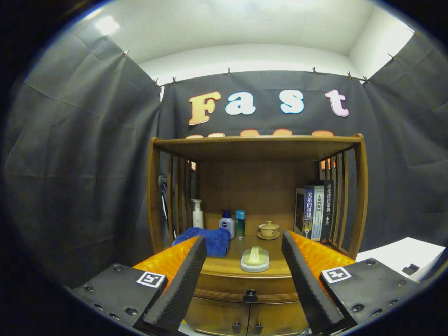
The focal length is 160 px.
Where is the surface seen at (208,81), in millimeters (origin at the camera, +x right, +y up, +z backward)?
(-174, 923, -1342)

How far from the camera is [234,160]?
2.239 ft

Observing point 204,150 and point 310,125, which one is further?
point 310,125

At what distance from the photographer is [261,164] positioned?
2.319ft

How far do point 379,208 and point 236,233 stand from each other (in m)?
1.187

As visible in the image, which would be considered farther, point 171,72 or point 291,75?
point 171,72

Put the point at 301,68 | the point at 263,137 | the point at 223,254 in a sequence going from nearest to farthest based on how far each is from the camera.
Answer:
the point at 263,137
the point at 223,254
the point at 301,68

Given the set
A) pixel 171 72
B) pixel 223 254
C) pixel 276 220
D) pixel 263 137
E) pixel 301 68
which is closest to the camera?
pixel 263 137

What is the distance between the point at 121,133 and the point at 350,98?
6.191 feet

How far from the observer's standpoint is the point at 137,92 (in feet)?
3.469

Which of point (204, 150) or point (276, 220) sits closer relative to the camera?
point (204, 150)

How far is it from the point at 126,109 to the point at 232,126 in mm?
831

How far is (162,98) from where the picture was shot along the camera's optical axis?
134.3 cm

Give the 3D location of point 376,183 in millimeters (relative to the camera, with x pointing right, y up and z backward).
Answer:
(1191, -161, -865)

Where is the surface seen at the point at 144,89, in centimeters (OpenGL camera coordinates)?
(-71.4, 75.3, -113.9)

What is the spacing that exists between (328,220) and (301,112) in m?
1.015

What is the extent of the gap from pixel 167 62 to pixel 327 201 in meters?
2.475

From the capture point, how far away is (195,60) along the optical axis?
1601mm

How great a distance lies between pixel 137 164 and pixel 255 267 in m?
1.023

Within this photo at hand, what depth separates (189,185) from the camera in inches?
26.17

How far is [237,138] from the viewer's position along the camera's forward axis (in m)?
0.379

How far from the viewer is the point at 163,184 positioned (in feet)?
3.892

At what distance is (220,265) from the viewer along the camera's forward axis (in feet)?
1.306
